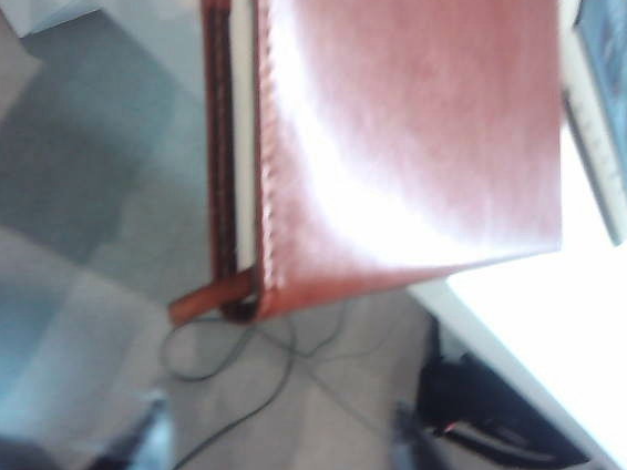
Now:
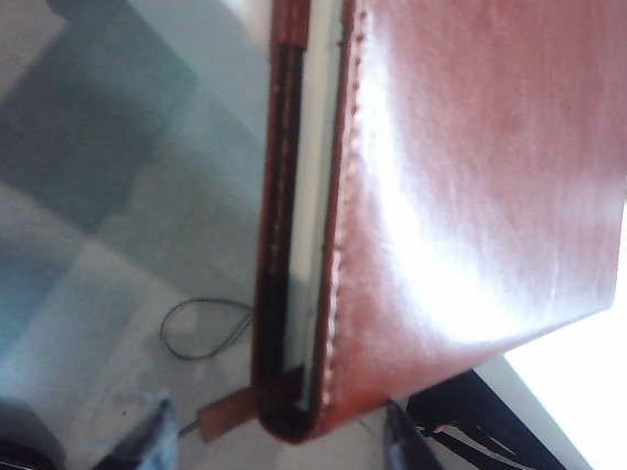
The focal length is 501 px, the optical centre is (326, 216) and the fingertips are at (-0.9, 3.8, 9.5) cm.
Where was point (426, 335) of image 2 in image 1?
[359, 248]
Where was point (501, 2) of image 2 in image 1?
out of view
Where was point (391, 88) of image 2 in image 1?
[299, 33]
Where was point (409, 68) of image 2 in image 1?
[314, 18]
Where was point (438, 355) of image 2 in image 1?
[373, 267]
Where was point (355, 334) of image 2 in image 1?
[289, 232]
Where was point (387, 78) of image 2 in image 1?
[294, 25]
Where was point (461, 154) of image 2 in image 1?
[373, 92]
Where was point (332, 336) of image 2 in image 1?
[269, 231]
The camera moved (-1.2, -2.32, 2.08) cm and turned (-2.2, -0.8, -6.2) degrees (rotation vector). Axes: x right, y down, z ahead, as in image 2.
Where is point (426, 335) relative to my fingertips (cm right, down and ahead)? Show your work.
Same point in image 1: (359, 248)
Lens distortion: small
Without the rotation = (359, 248) rotated by (2.2, 0.8, 6.2) degrees = (363, 233)
Shift in y = 233 − 335 = -102 px
Pixels from centre = 233 − 216 = 17 px
Depth = (focal length × move down − pixels from centre × move ahead) ÷ shift = (501 × (-2.32) − 17 × 2.08) ÷ (-102) = (-1162.32 − 35.36) ÷ (-102) = -1197.68 ÷ (-102) = 11.7 cm
Right of the camera = (x − centre x) × depth ÷ focal length = (426 − 326) × 11.7 ÷ 501 = 2.3 cm
Down from the camera = (y − centre y) × depth ÷ focal length = (335 − 216) × 11.7 ÷ 501 = 2.8 cm
From the fingertips = (right, down, depth) − fingertips = (2.3, 2.8, 11.7) − (-0.9, 3.8, 9.5) = (3.2, -1.0, 2.2) cm
Is that point where the fingertips would close? no
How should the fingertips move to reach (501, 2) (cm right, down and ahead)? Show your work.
Same point in image 1: out of view, so can't triangulate
Estimated depth ≈ 12.3 cm
Right of the camera = (x − centre x) × depth ÷ focal length = (501 − 326) × 12.3 ÷ 501 = 4.3 cm
Down from the camera = (y − centre y) × depth ÷ focal length = (2 − 216) × 12.3 ÷ 501 = -5.3 cm
From the fingertips = (right, down, depth) − fingertips = (4.3, -5.3, 12.3) − (-0.9, 3.8, 9.5) = (5.2, -9.1, 2.8) cm
Is that point where the fingertips would close? no
